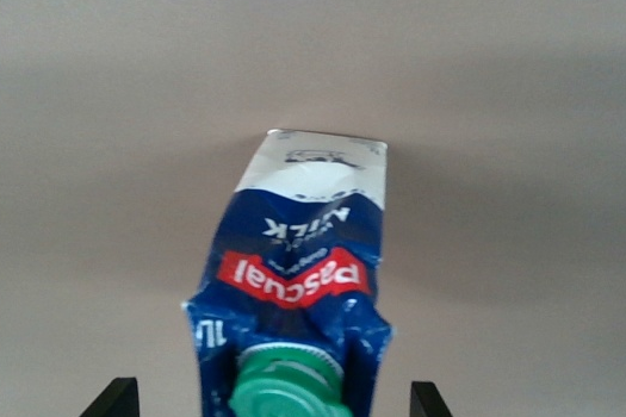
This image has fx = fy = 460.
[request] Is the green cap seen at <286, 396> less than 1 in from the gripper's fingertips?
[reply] nope
